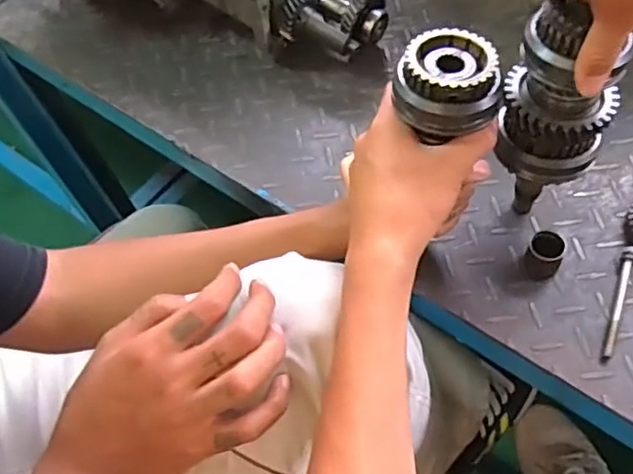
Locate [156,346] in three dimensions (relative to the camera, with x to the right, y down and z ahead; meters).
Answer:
(-0.091, 0.063, 0.358)

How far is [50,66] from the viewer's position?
0.70 metres

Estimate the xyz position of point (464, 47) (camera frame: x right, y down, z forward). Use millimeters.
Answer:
(95, -122, 386)

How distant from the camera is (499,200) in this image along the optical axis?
543 mm

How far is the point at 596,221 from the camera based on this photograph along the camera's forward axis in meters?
0.52

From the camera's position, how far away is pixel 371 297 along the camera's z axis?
1.156ft

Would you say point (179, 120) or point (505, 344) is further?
point (179, 120)

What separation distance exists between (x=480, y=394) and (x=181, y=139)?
1.384ft

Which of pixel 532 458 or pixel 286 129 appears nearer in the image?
pixel 286 129

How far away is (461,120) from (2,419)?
521 millimetres

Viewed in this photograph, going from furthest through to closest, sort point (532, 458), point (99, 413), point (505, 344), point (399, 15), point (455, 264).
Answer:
point (532, 458) > point (399, 15) > point (455, 264) > point (505, 344) > point (99, 413)

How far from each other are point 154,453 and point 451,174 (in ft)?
0.80

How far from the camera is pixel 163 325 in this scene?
365mm

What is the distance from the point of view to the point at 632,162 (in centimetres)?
55.1

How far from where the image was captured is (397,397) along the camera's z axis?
1.107 ft

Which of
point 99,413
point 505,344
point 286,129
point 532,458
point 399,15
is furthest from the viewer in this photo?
point 532,458

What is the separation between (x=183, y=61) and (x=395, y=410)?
48.9 centimetres

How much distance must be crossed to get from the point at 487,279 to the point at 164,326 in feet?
0.88

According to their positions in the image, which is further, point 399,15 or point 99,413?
point 399,15

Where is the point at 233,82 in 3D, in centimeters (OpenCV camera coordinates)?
(-8.8, -16.5, 66.1)

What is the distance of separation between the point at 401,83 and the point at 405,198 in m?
0.07

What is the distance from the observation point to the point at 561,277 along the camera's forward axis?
49.4 cm

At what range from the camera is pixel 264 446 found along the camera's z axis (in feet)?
1.28
